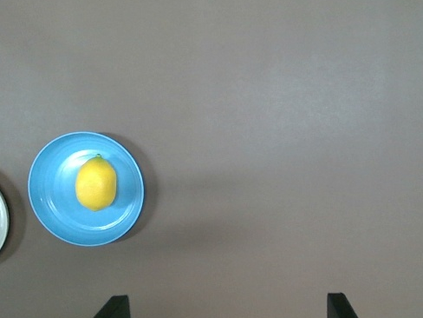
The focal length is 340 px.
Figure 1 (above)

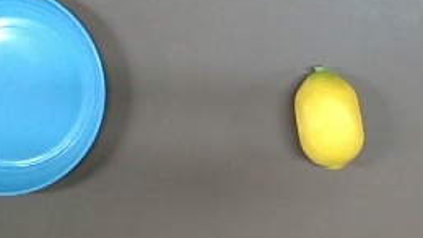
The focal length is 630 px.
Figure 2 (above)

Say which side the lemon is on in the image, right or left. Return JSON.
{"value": "right"}
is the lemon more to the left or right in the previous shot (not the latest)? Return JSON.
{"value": "left"}
